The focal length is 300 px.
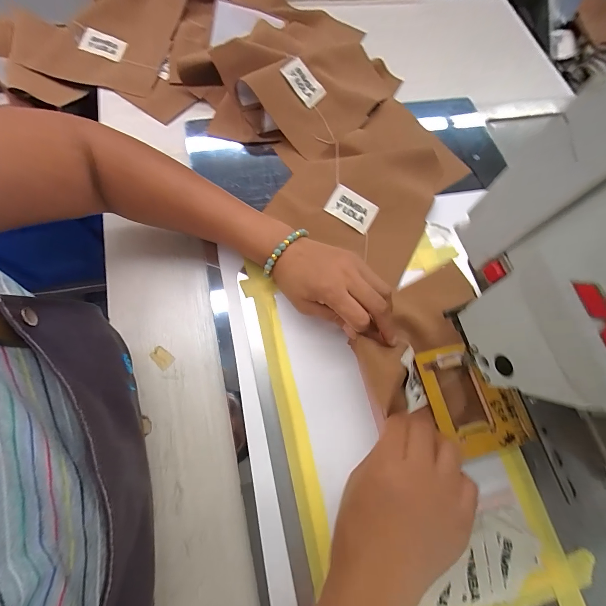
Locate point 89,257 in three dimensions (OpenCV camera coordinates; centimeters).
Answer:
(-35.1, -7.5, 49.8)

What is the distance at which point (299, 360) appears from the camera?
330 mm

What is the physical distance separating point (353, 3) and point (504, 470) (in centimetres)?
80.0

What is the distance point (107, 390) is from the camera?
0.723 feet

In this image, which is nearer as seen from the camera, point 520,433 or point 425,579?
point 425,579

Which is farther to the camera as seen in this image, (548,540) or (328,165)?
(328,165)

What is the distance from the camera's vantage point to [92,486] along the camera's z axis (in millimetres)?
176

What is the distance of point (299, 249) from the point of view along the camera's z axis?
0.32m

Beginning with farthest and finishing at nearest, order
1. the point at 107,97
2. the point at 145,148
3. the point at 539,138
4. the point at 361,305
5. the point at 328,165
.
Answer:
the point at 107,97
the point at 328,165
the point at 145,148
the point at 361,305
the point at 539,138

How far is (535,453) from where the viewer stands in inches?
12.59

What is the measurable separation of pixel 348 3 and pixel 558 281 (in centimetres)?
69.7

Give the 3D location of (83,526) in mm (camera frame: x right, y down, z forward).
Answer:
(-123, 126, 170)

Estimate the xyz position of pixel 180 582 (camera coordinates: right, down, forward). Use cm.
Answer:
(-10.8, 24.8, 26.9)

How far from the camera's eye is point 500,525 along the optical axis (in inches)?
11.22

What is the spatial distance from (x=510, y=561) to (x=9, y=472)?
15.33 inches

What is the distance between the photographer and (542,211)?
0.18 metres

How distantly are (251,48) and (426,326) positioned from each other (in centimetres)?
42.5

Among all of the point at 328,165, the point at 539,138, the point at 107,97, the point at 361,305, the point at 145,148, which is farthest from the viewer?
the point at 107,97

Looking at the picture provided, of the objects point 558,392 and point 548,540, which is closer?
point 558,392

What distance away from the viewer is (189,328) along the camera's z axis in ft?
1.13

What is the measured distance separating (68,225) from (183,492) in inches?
16.81

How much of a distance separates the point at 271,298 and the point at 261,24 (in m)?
0.44

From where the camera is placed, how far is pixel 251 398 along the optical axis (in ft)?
1.07
